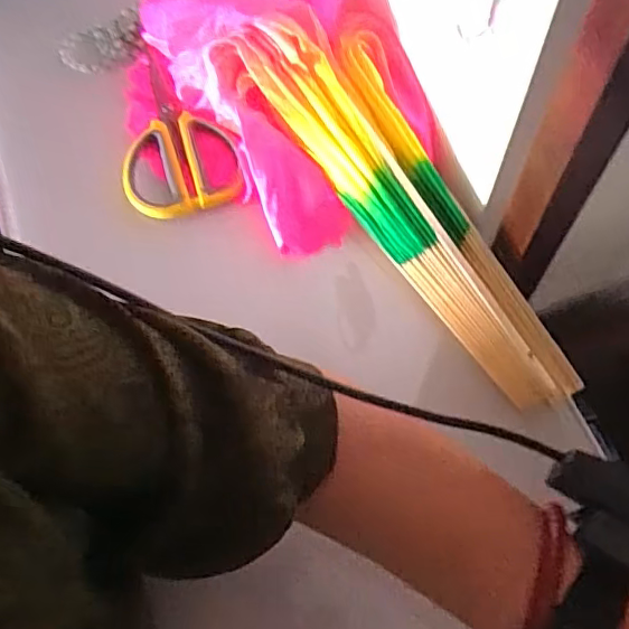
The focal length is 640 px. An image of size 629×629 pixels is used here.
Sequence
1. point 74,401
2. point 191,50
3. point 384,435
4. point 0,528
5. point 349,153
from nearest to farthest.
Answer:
point 0,528
point 74,401
point 384,435
point 349,153
point 191,50

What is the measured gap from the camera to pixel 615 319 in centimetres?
76.3

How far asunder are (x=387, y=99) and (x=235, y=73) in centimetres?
12.3

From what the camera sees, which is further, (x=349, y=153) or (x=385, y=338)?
(x=385, y=338)

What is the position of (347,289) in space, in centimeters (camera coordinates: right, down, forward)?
(2.7, -2.1, 52.3)

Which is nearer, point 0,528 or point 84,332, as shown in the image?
point 0,528

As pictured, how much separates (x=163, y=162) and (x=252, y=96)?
88mm

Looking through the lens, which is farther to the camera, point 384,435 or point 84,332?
point 384,435

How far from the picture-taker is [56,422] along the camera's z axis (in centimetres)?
23.1

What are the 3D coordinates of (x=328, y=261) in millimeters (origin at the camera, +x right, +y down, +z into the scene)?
(11, -42, 509)

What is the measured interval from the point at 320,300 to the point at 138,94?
0.240m

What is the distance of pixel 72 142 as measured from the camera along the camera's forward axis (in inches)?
21.48

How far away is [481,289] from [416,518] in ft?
0.647

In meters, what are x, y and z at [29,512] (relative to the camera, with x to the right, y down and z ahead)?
(-0.099, 0.069, 0.222)

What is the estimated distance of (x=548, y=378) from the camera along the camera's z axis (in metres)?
0.416

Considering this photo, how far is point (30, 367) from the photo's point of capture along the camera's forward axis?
223 millimetres

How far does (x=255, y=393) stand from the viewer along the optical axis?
0.276 m

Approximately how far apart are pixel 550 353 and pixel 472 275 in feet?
0.242

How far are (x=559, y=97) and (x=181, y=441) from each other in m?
0.265

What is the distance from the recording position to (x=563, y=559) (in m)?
0.284

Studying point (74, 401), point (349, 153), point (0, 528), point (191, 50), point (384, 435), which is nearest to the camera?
point (0, 528)

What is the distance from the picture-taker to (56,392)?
0.230 metres

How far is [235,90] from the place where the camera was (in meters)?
0.509
